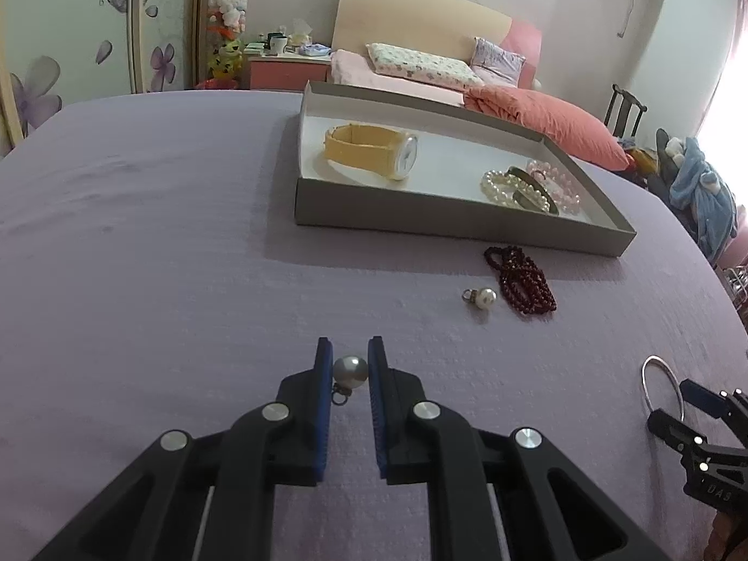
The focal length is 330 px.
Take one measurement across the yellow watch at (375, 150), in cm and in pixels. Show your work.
Physical span ≈ 7.4 cm
Opposite edges: (324, 139), (415, 159)
Span in pixels = √((415 − 324)² + (159 − 139)²) = 93 px
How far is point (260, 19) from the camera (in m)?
1.599
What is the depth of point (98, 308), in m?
0.140
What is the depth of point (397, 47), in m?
1.718
